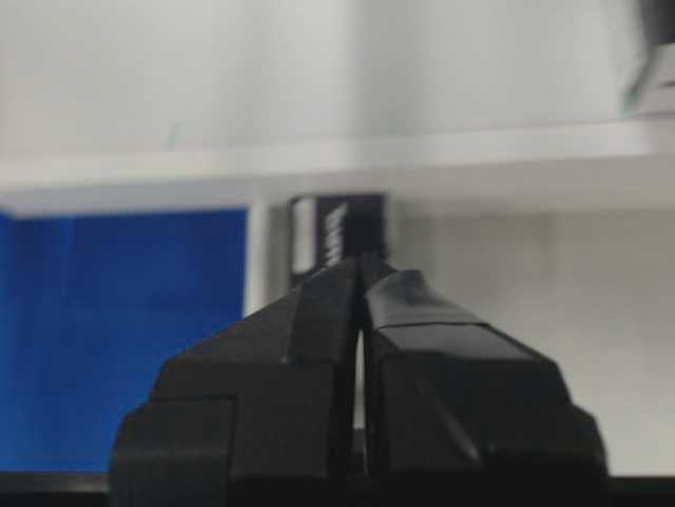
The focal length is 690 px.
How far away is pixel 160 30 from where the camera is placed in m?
0.329

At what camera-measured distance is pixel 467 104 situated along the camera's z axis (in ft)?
0.947

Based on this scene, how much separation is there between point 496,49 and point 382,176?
73 millimetres

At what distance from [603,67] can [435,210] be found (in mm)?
103

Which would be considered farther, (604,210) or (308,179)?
(604,210)

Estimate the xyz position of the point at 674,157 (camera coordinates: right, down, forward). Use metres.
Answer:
(0.136, -0.042, 0.273)

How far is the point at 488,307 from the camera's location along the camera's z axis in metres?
0.345

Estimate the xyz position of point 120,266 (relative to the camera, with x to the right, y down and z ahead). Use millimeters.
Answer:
(-120, 2, 388)

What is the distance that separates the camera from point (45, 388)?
1.252 feet

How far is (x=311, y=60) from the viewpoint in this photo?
30.8 cm

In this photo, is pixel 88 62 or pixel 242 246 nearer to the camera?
pixel 88 62

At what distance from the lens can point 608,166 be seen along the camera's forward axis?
0.284 m

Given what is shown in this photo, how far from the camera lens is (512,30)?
0.294 meters

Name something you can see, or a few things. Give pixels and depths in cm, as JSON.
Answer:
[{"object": "box", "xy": [335, 238], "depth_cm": 31.3}]

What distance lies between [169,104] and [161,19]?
1.84 inches

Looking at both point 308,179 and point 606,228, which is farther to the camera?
point 606,228

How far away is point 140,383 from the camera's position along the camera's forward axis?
14.61 inches

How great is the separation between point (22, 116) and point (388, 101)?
0.584 ft
